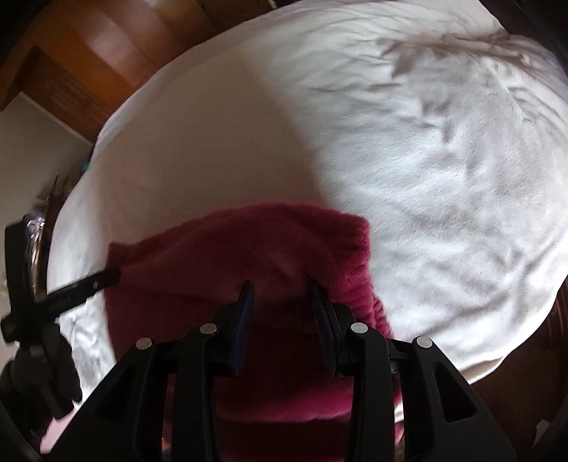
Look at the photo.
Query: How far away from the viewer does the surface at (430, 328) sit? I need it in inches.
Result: 7 in
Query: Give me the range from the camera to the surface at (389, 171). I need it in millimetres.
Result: 198 mm
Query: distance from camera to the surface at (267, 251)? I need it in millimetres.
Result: 153 mm
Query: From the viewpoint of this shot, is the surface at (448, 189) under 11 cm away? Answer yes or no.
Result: No
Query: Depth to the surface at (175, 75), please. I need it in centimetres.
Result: 74 cm
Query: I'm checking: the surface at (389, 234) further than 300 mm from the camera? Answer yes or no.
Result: No
